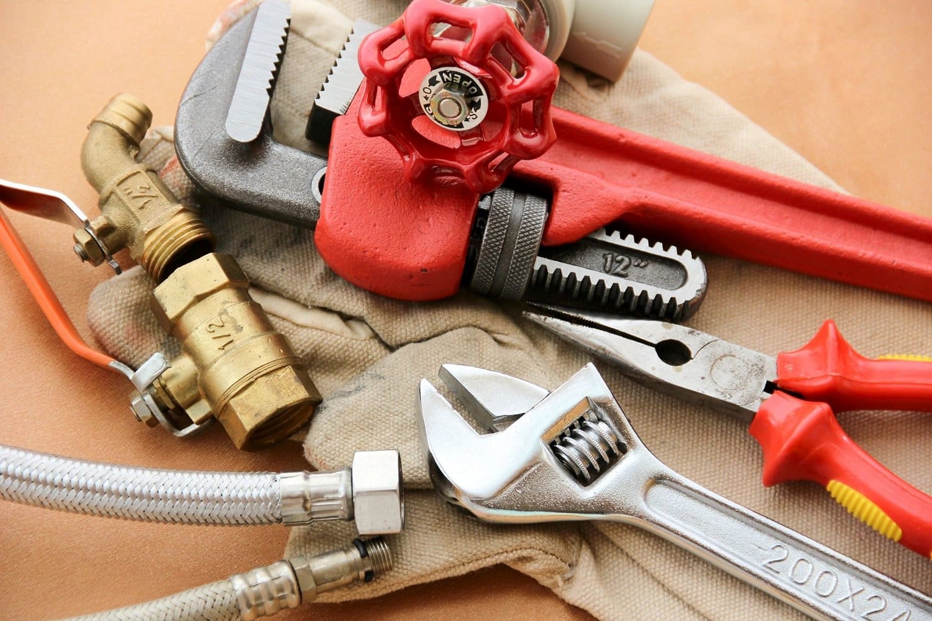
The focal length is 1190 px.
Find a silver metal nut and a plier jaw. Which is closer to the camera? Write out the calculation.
Silver metal nut: at (378, 492), depth ≈ 31.9 cm
Plier jaw: at (669, 356), depth ≈ 35.1 cm
Comparison: 31.9 < 35.1
Closer: silver metal nut
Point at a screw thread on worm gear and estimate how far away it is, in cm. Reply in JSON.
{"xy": [587, 447], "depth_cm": 33.4}
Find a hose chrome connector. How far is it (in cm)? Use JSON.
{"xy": [348, 494], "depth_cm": 32.2}
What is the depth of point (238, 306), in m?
0.34
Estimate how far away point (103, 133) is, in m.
0.36
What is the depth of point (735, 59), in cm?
43.2
